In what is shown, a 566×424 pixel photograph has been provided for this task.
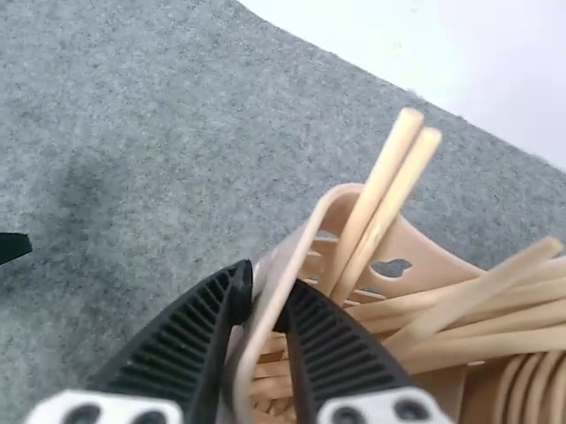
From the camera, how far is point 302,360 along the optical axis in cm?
9.2

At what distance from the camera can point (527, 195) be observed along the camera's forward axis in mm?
335

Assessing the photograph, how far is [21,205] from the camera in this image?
29.6 cm

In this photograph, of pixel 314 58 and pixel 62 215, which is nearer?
pixel 62 215

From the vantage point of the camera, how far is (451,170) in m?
0.338

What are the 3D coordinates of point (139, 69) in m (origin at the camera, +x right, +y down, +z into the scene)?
(-0.136, -0.128, 0.357)

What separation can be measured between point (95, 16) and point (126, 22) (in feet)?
0.098

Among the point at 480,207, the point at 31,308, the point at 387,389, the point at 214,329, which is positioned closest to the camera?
the point at 387,389

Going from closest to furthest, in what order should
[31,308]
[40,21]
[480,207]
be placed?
[31,308], [480,207], [40,21]

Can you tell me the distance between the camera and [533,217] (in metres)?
0.327

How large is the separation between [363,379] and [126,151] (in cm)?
29.1

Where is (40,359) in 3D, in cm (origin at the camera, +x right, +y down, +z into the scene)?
(-16.1, 9.4, 25.4)

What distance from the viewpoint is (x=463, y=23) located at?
27.3 cm

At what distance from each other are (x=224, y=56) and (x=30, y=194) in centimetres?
20.0

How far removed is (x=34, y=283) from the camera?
27.3cm

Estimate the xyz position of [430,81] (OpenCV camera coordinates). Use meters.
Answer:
(0.112, -0.106, 0.325)

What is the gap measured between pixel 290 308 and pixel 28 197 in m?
0.274

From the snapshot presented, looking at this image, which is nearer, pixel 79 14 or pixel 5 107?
pixel 5 107

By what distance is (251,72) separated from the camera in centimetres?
36.5

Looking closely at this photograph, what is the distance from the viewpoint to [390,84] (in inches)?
14.42

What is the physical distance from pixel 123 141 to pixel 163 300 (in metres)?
0.136

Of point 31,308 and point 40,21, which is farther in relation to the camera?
point 40,21

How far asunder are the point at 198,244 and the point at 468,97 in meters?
0.240
